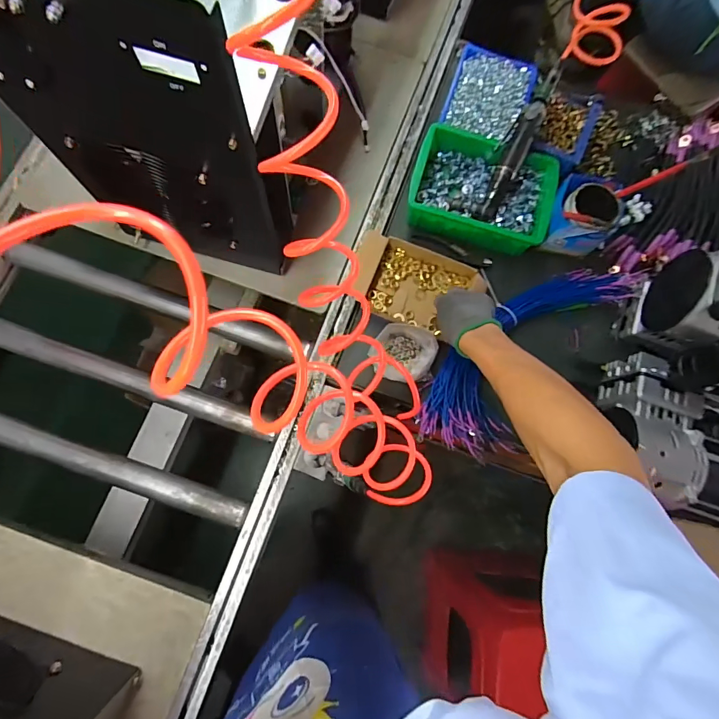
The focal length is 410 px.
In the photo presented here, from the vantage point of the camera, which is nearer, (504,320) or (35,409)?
(504,320)

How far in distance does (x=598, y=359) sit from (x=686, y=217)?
0.312m

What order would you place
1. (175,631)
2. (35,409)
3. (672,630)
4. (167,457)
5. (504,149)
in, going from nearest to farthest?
(672,630) < (175,631) < (504,149) < (167,457) < (35,409)

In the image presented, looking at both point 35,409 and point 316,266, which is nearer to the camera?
point 316,266

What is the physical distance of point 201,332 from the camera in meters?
0.213

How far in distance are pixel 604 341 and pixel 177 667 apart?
34.57 inches

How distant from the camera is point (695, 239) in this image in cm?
74.9

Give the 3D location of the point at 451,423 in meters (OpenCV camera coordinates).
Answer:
(0.151, 0.105, 0.676)

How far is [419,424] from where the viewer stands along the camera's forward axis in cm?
67.2

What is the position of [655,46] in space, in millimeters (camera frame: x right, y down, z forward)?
(815, -861, 1139)

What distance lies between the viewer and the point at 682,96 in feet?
3.708

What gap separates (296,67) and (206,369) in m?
0.742

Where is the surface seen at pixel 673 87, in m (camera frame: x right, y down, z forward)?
(0.863, -0.748, 1.138)

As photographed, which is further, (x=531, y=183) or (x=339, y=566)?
(x=339, y=566)

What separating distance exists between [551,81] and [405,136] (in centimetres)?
27.1

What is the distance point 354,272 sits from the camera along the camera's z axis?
438 mm

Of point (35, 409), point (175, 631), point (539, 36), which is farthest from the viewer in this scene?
point (539, 36)

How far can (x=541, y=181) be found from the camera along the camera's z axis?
765mm

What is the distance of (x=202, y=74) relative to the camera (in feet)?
1.173

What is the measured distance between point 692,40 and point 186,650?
173.1cm

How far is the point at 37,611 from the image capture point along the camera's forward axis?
615mm

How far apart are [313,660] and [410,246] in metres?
0.642

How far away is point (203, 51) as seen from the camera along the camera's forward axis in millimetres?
339
